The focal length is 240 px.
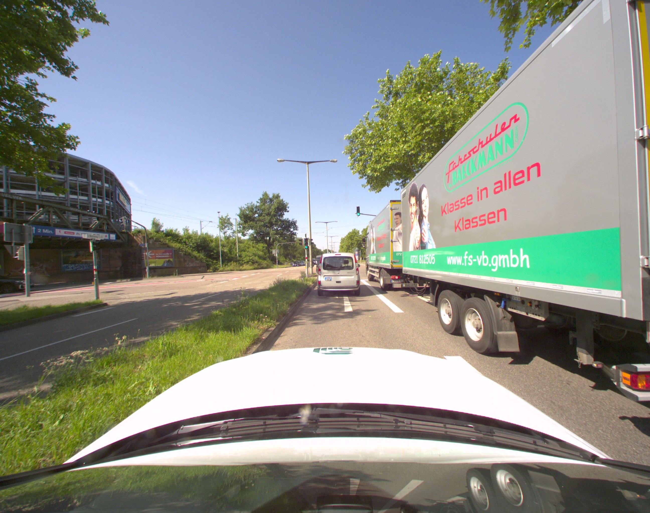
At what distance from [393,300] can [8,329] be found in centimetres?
1174

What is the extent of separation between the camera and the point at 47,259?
1194 inches

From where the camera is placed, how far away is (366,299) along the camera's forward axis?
891 centimetres

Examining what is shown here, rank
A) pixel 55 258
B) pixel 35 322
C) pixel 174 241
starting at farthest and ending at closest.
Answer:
pixel 174 241 > pixel 55 258 > pixel 35 322

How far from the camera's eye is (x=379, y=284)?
13.9m

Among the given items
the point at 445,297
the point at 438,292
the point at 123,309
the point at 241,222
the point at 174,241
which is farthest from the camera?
the point at 241,222

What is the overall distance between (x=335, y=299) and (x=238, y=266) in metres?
39.1

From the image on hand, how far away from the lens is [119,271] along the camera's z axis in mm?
33945

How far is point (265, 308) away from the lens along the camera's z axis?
6.11 m

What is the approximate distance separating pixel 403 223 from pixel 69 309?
12654 mm

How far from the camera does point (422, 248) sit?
234 inches

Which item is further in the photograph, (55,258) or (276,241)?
(276,241)

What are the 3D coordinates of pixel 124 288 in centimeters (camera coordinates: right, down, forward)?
(-1682, 269, 1992)

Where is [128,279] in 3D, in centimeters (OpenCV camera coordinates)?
(-2326, 280, 2813)

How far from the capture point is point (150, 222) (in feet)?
127

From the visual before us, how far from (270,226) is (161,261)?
35.9 meters

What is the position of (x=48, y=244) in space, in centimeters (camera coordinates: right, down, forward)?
(-3595, -134, 3112)

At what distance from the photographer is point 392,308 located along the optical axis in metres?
7.25

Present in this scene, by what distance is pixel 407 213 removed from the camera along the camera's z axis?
7.16m

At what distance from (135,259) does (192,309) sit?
35268 millimetres

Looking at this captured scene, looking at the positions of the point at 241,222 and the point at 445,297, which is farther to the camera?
the point at 241,222

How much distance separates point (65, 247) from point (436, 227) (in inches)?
1784

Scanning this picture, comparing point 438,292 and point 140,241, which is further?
point 140,241
